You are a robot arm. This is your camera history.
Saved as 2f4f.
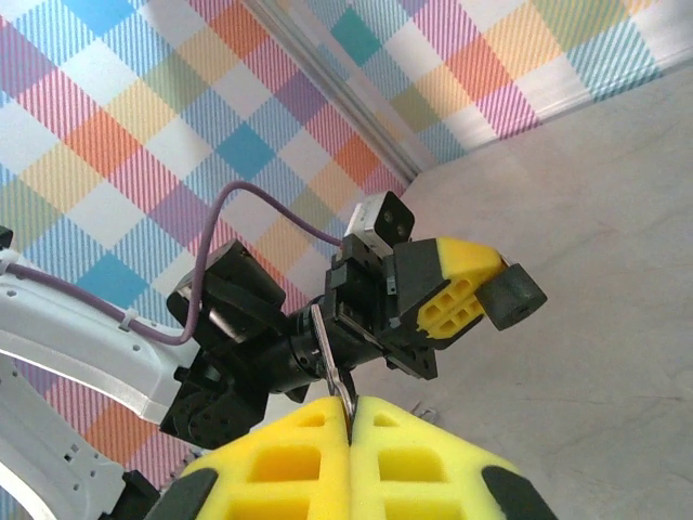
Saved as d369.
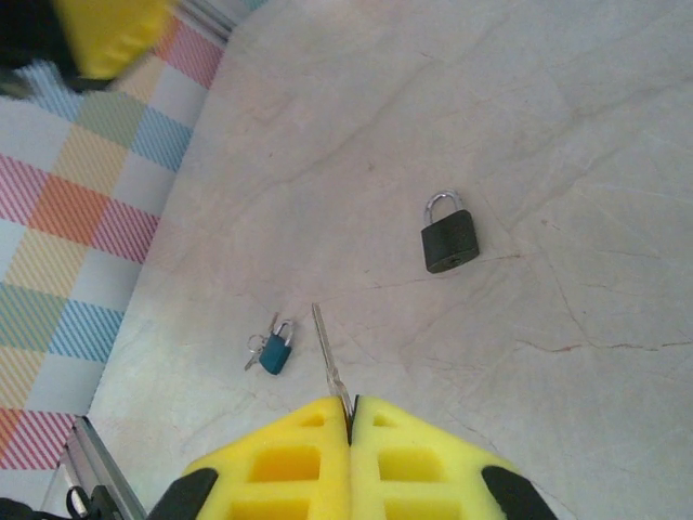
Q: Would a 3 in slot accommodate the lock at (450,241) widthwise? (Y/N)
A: Y
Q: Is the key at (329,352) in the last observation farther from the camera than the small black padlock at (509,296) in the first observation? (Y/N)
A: Y
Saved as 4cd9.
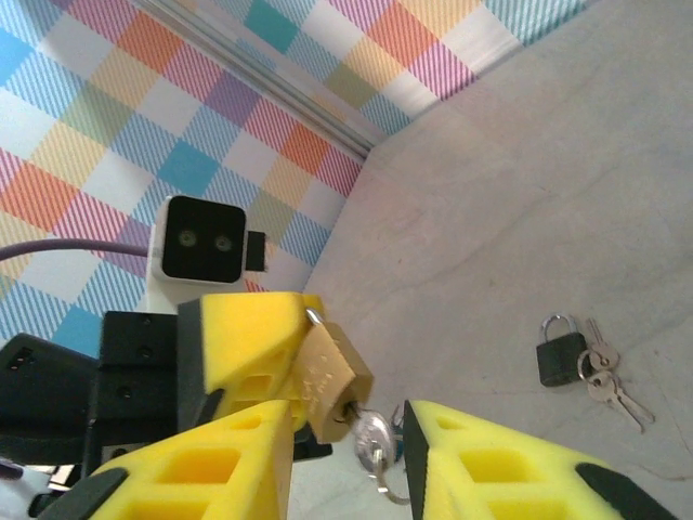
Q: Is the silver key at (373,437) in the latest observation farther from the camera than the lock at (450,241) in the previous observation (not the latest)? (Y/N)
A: N
